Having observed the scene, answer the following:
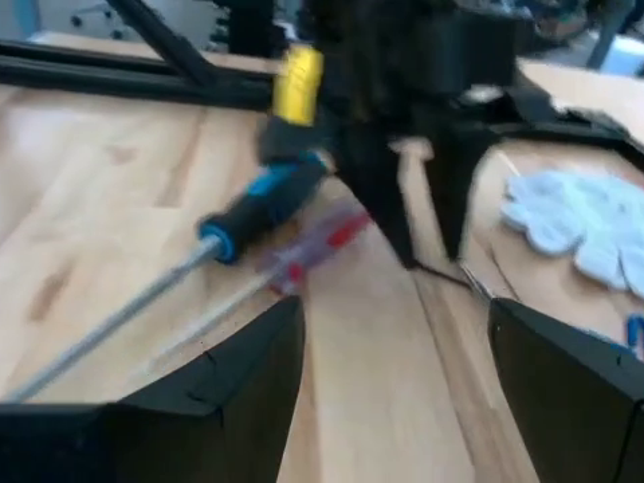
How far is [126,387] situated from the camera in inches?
8.04

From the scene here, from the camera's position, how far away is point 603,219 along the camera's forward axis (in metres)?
0.357

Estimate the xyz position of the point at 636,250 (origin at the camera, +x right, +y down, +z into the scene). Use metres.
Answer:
(0.253, 0.007, 0.327)

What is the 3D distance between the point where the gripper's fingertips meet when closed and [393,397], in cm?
12.2

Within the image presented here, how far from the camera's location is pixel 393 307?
0.263m

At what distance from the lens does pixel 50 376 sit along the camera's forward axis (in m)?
0.203

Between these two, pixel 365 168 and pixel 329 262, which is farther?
pixel 329 262

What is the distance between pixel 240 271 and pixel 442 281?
13.2 centimetres

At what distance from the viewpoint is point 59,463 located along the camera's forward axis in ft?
0.125

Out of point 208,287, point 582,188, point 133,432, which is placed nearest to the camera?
point 133,432

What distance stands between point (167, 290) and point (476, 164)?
7.70 inches

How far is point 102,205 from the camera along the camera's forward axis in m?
0.310

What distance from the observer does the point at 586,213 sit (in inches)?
14.16

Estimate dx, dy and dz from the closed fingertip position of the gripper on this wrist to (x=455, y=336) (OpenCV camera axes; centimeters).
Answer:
(5.9, 3.6, 14.2)

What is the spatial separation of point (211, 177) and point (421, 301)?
19.4 cm

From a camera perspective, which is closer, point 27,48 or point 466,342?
point 466,342

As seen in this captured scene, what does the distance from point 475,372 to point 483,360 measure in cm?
1.1

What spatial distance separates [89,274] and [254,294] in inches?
3.69

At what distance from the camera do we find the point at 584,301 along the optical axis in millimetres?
286

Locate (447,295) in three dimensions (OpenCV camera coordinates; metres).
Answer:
(0.082, 0.035, 0.277)

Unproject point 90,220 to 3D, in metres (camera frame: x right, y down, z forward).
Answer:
(-0.151, -0.013, 0.296)

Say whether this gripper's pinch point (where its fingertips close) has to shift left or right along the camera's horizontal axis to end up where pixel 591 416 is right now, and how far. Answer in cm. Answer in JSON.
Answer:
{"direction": "right", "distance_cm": 2.2}

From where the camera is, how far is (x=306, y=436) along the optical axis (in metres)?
0.194

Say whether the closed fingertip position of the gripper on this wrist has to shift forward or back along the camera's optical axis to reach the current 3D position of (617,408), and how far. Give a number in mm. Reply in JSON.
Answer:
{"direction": "back", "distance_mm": 50}

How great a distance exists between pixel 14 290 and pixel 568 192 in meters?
0.419

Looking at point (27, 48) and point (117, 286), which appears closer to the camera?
point (117, 286)

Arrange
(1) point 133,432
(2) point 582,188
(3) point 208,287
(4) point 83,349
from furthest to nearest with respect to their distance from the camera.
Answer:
(2) point 582,188 > (3) point 208,287 > (4) point 83,349 > (1) point 133,432
